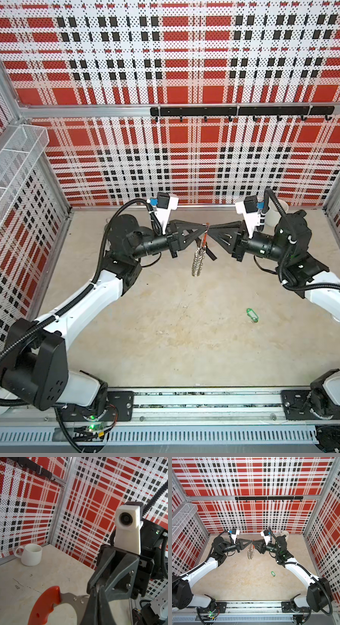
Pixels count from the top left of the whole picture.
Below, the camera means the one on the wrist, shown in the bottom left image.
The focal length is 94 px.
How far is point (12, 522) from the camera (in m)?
0.493
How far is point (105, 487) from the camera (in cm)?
64.1
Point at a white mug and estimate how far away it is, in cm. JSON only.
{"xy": [31, 554], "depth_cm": 49.3}
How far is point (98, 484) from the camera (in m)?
0.647
